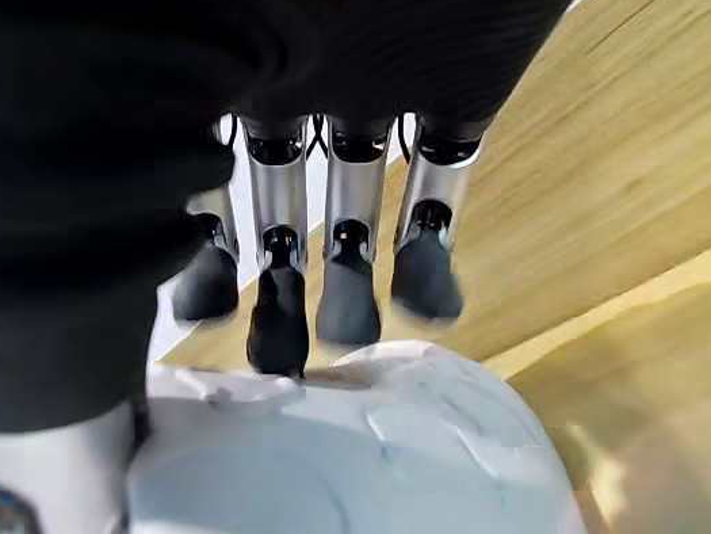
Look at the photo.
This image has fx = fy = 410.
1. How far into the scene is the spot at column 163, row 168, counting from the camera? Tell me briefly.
About 4.9 cm from the camera.
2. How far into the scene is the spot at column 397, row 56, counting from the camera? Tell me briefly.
About 6.2 cm from the camera.
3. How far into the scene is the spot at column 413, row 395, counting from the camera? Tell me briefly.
About 8.8 cm from the camera.
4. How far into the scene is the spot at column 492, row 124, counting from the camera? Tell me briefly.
About 8.7 cm from the camera.
